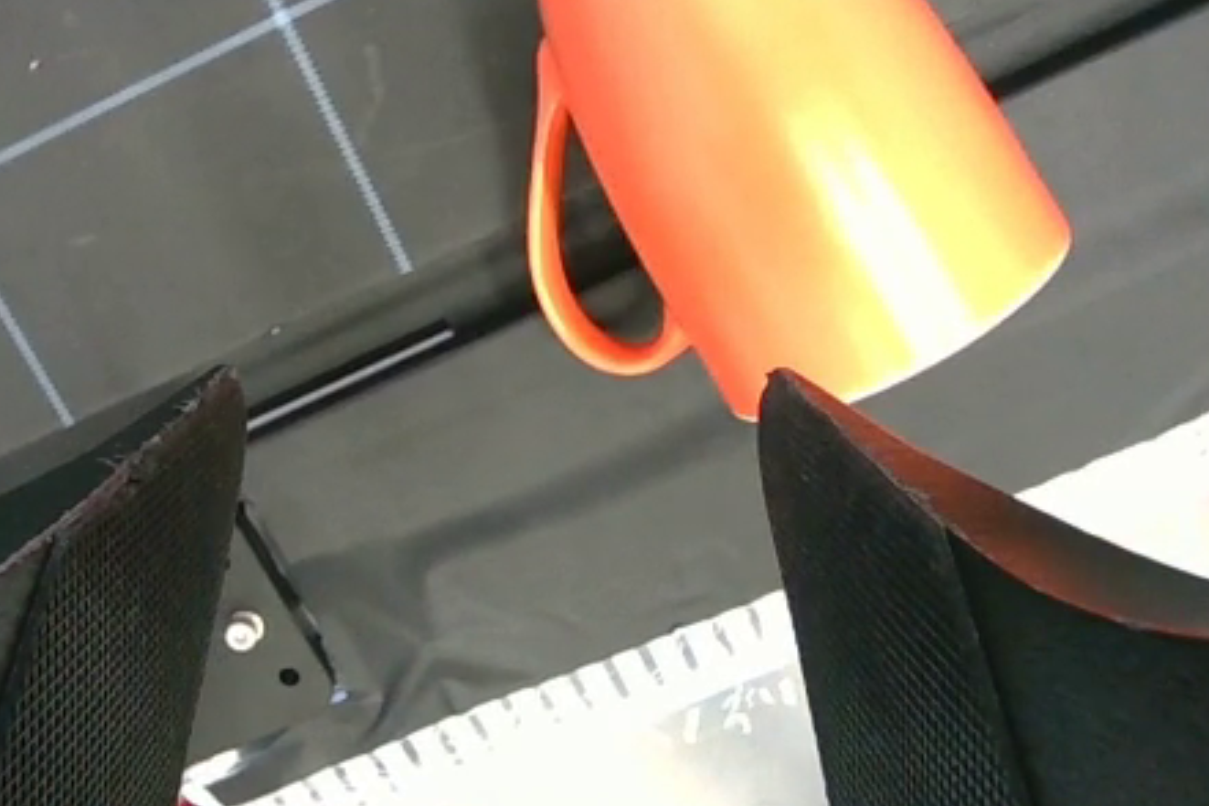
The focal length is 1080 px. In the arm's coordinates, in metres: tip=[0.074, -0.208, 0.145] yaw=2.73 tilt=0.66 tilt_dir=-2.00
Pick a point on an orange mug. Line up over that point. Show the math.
Orange mug: pixel (834, 209)
Going straight down, the gripper lands at: (498, 234)
Gap right in the image ≈ 0.064 m
Gap up in the image ≈ 0.019 m
Image right, in the arm's axes = (cos(yaw), sin(yaw)) = (cos(2.73), sin(2.73)) = (-0.916, 0.400)
Image up, in the arm's axes = (-sin(yaw), cos(yaw)) = (-0.400, -0.916)
Move = gap right × image right + gap up × image up = 0.064 × (-0.916, 0.400) + 0.019 × (-0.400, -0.916) = (-0.066, 0.008) m
Target = tip + move = (0.074, -0.208) + (-0.066, 0.008) = (0.008, -0.200) m
Distance to move = √((-0.066)² + 0.008²) = 0.066 m
Lined up before moving (within 0.02 m)? 0.066 ≥ 0.02, so no
